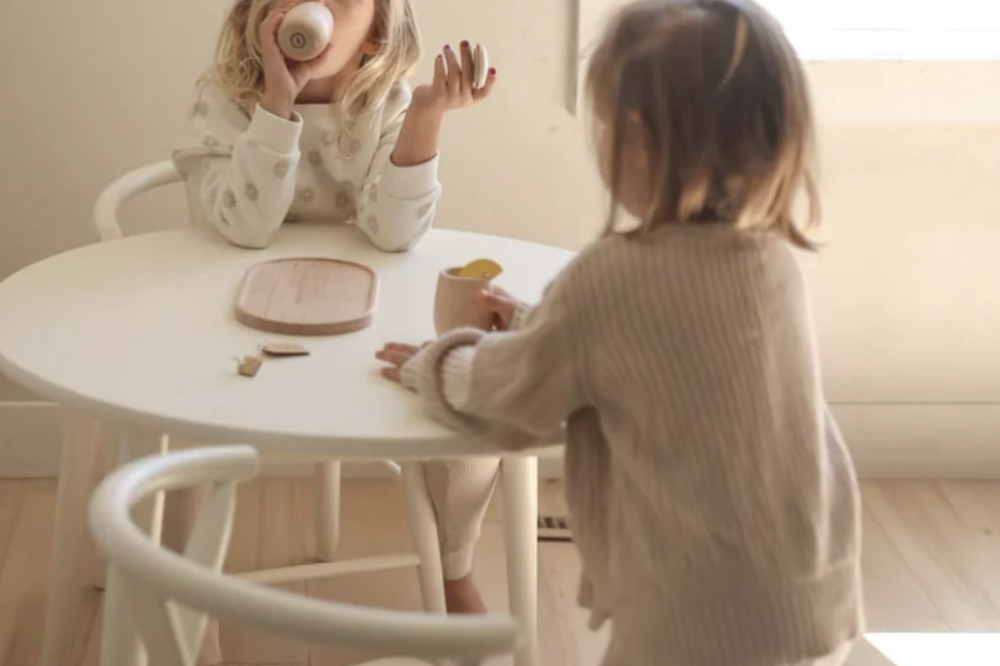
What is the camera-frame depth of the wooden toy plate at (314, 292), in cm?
185.0
